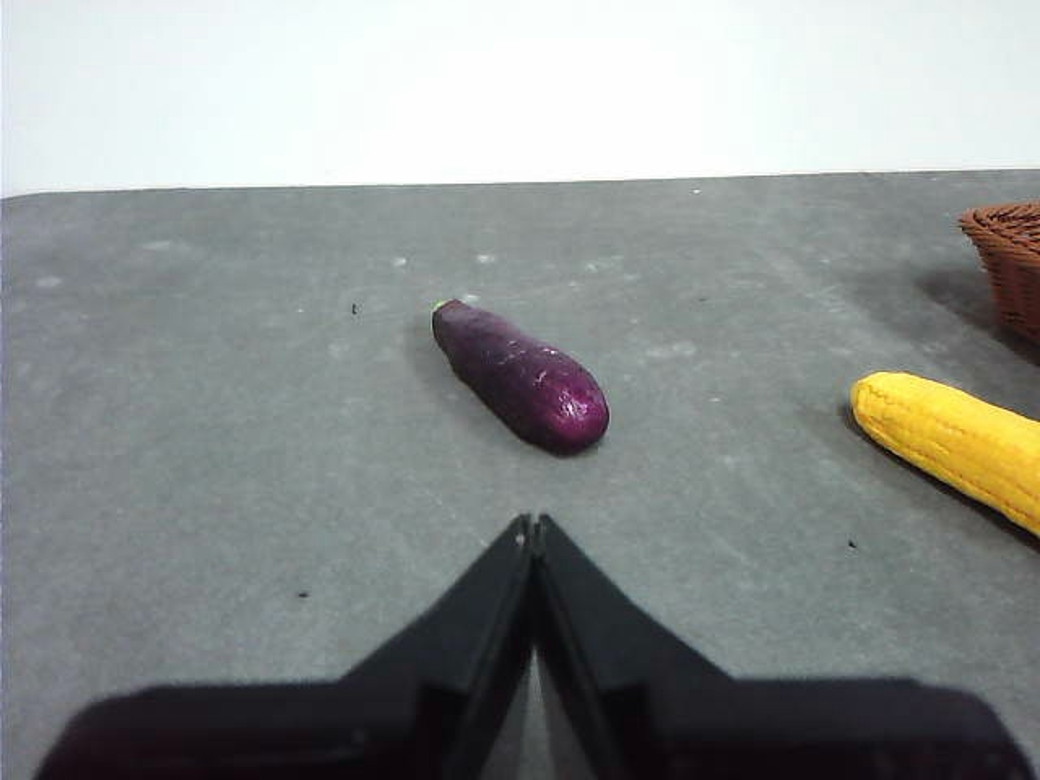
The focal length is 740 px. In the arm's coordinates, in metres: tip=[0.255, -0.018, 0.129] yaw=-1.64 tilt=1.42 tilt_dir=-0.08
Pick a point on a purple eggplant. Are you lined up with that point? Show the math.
Purple eggplant: at (520, 379)
Where the gripper would land if lowered straight down: below the picture
Offset right in the picture ≈ -0.003 m
Offset up in the picture ≈ 0.203 m
Picture right, in the arm's axes = (cos(yaw), sin(yaw)) = (cos(-1.64), sin(-1.64)) = (-0.069, -0.998)
Picture up, in the arm's axes = (-sin(yaw), cos(yaw)) = (0.998, -0.069)
Move = offset right · picture right + offset up · picture up = -0.003 · (-0.069, -0.998) + 0.203 · (0.998, -0.069) = (0.203, -0.011) m
New position = tip + move = (0.255, -0.018) + (0.203, -0.011) = (0.458, -0.029) m
Length of the move = √(0.203² + (-0.011)²) = 0.203 m
Lined up (within 0.02 m)? 0.203 ≥ 0.02, so no
